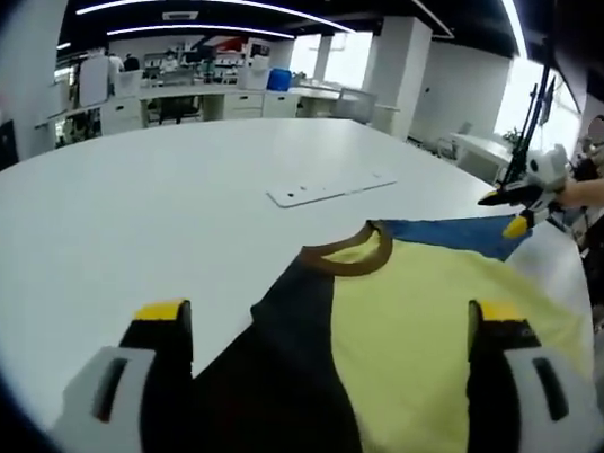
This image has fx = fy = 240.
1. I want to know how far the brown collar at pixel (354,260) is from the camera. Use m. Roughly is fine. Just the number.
0.27
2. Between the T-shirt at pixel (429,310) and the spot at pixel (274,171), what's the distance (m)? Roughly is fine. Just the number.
0.37
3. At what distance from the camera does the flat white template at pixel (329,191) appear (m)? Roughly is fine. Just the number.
0.42
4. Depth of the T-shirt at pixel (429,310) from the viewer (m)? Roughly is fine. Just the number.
0.22
